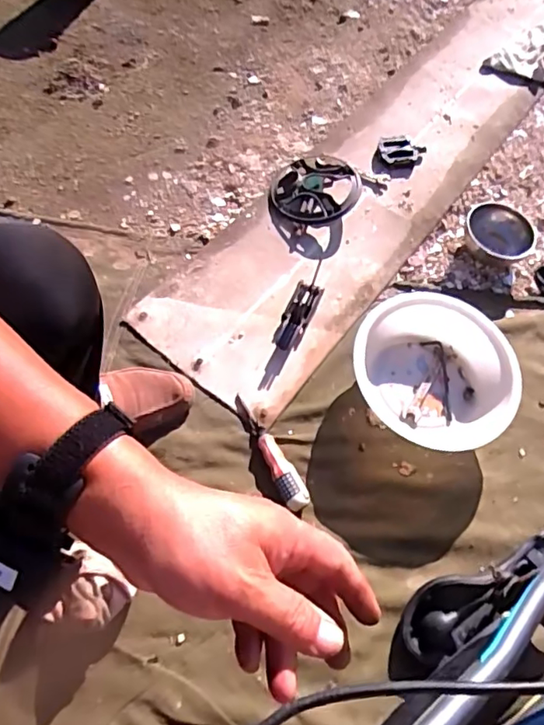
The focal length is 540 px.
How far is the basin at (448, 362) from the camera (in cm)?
86.1
